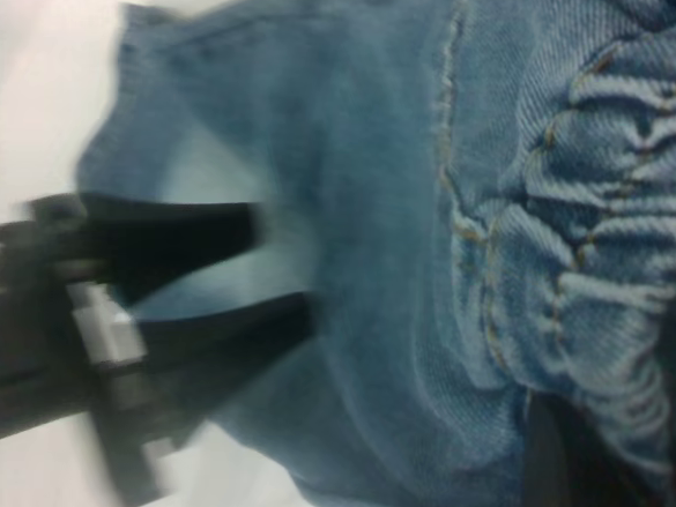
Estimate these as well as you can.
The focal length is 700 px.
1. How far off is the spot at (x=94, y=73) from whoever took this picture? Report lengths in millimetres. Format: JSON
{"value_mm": 585}
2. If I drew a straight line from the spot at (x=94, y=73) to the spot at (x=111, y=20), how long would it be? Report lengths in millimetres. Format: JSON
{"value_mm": 54}
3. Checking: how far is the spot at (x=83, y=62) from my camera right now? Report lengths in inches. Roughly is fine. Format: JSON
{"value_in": 24}
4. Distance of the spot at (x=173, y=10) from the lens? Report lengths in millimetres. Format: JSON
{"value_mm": 464}
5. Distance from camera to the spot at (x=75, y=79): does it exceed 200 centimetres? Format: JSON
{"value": false}
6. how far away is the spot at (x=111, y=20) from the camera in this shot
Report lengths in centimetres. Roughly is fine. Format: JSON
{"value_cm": 55}
